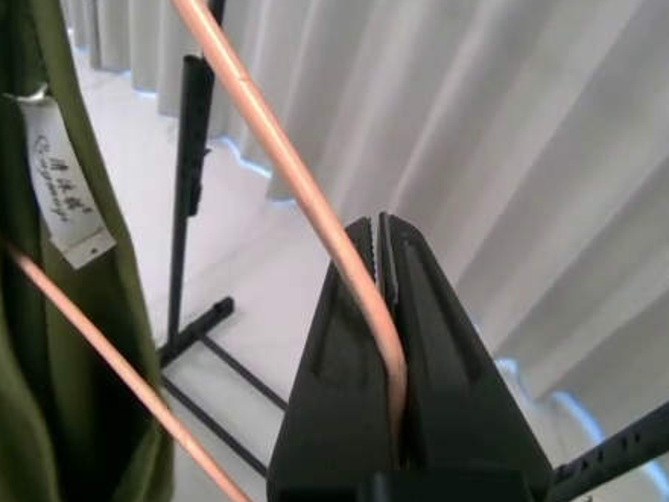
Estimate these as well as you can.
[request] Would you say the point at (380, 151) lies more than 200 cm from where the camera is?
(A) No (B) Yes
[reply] A
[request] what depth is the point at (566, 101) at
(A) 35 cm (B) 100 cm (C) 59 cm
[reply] B
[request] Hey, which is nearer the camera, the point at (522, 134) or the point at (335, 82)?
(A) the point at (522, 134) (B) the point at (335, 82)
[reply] A
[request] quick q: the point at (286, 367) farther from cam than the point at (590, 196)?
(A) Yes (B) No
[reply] A
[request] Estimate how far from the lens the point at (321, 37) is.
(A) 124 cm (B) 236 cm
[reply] A
